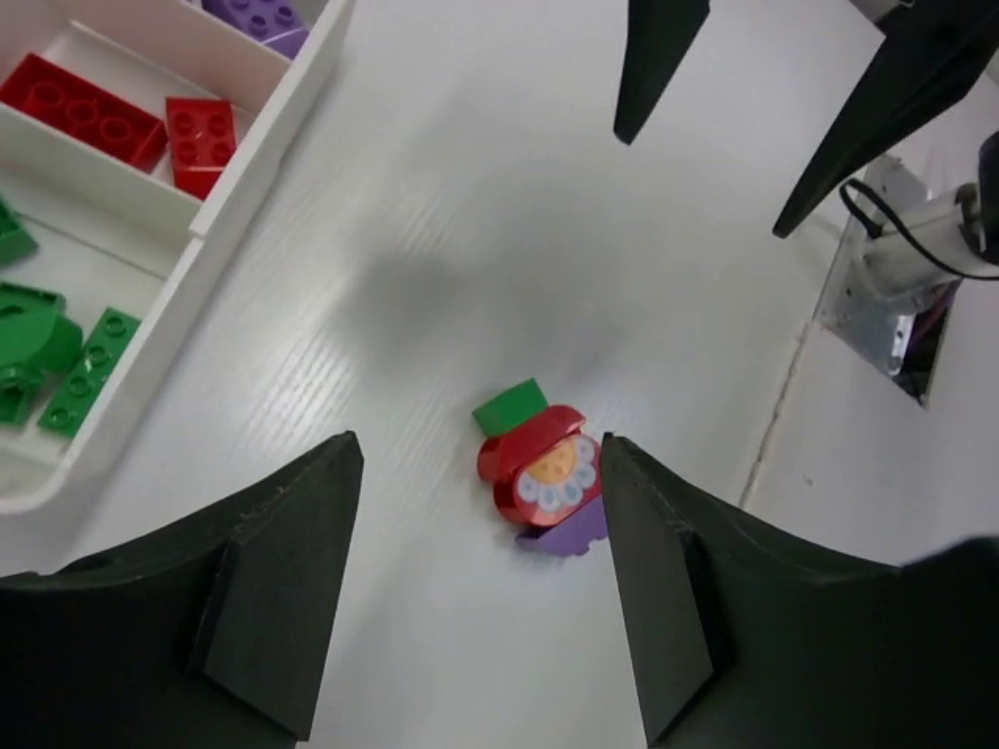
> On a round trip from its current spot to the long green lego brick at 74,398 and back, does the gripper's outbound leg head left in the camera view?
(A) no
(B) yes
(B) yes
> After turning the picture upside down, would the purple plastic toy brick at 283,27 end up nearer the bottom edge than the long green lego brick at 74,398?
(A) no
(B) yes
(B) yes
> Moving the purple plastic toy brick at 283,27 the greatest distance sideways to touch a side border, which border, right or left, would it touch?
(A) right
(B) left
(A) right
> Would 'it's to the right of the purple plastic toy brick at 283,27' be a correct hint for locating the long green lego brick at 74,398 in this photo?
(A) yes
(B) no
(B) no
